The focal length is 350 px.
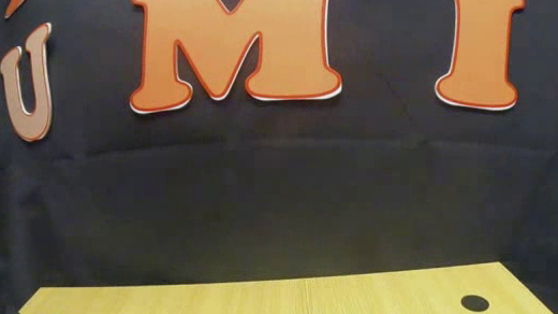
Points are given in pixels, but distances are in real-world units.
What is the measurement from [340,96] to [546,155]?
1.446ft

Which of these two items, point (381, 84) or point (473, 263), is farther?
point (473, 263)

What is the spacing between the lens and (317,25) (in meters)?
0.534

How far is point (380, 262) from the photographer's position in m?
0.647

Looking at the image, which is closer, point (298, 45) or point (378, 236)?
point (298, 45)

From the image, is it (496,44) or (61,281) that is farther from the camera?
(61,281)

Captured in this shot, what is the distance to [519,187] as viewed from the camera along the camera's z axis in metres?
0.580

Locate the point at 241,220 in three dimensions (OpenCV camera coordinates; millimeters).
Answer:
(-71, 133, 638)

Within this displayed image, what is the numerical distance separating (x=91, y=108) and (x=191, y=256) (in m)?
0.402

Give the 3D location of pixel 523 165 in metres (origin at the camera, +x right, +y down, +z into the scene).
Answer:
(0.476, -0.015, 0.566)

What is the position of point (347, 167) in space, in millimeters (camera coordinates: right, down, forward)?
(118, 19, 595)

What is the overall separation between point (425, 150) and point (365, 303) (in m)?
0.339

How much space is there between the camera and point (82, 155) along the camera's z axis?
62.5 cm

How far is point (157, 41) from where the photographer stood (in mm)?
559

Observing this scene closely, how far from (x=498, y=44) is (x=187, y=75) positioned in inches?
21.22

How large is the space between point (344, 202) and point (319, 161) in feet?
0.328

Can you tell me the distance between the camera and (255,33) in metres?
0.545

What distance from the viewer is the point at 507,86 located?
1.729 ft

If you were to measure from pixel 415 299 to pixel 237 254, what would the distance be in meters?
0.366

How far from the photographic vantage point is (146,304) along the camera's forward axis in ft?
2.031

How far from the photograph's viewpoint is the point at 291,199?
0.619 meters
